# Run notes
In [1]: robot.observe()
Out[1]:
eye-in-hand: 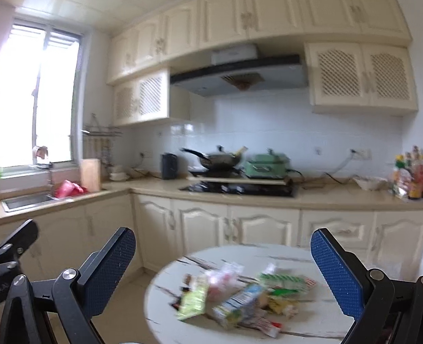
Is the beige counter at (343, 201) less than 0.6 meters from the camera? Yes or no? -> no
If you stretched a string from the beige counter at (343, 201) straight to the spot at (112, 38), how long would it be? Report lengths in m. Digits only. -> 2.54
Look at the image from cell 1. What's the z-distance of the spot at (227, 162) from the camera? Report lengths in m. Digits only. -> 1.37
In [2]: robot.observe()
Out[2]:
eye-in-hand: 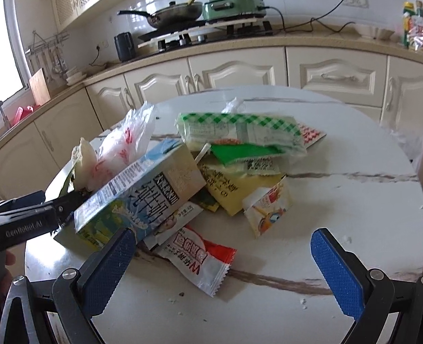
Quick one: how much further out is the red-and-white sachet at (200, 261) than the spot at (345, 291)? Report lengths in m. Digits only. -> 0.08
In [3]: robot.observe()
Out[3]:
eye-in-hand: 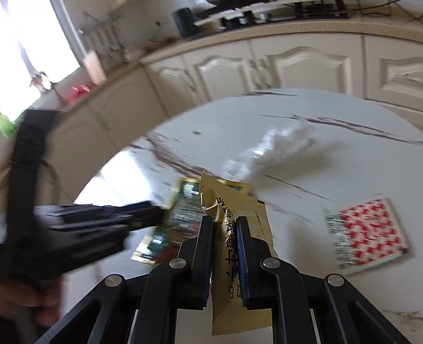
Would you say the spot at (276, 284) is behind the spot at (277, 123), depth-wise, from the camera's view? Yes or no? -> no
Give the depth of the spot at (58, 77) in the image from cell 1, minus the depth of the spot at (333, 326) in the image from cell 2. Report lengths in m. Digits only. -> 1.35
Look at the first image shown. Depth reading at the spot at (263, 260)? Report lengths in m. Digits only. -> 0.63
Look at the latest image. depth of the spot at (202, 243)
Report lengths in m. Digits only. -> 0.09
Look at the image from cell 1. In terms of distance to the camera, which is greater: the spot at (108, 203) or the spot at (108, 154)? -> spot at (108, 154)
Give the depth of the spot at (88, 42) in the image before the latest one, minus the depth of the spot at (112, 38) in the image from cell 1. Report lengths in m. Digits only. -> -0.32
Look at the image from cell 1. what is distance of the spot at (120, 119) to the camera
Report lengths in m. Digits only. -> 1.89
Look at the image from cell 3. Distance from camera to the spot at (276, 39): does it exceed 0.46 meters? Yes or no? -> yes
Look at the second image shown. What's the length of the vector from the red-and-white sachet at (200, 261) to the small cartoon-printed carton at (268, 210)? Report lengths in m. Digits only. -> 0.07
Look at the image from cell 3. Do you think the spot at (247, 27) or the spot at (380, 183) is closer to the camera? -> spot at (380, 183)
